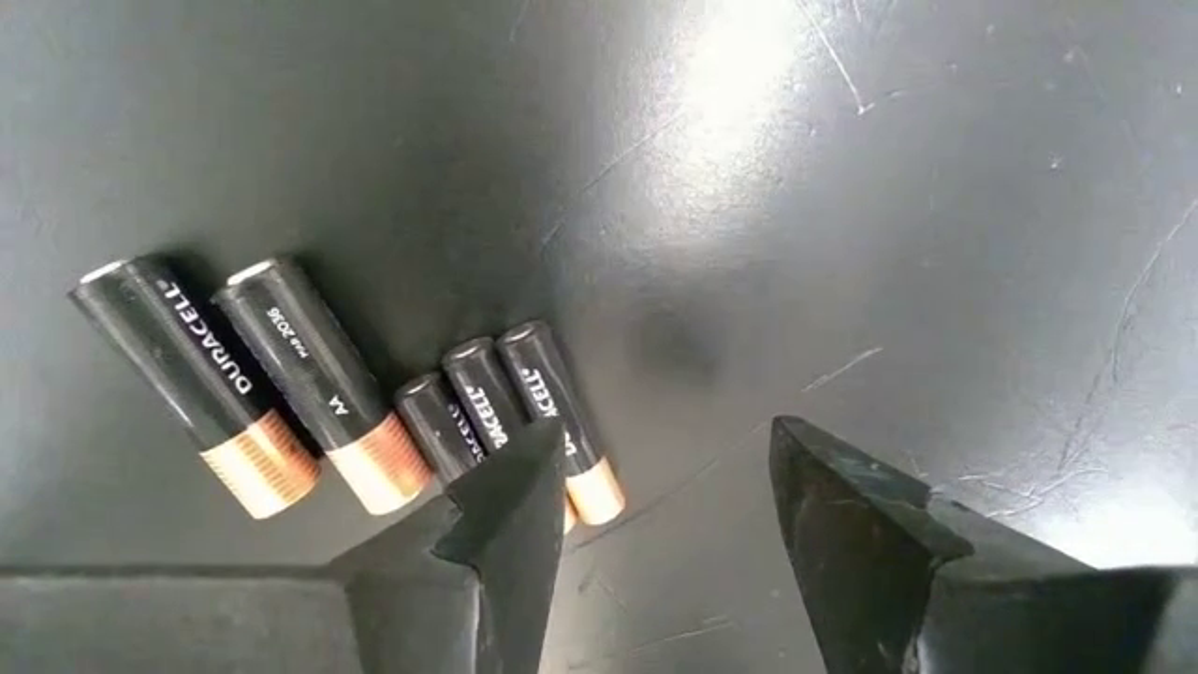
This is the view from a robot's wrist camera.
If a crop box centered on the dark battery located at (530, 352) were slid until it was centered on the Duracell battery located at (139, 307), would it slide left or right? left
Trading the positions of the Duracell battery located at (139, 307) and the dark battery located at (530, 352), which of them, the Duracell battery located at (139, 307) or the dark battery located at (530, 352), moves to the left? the dark battery
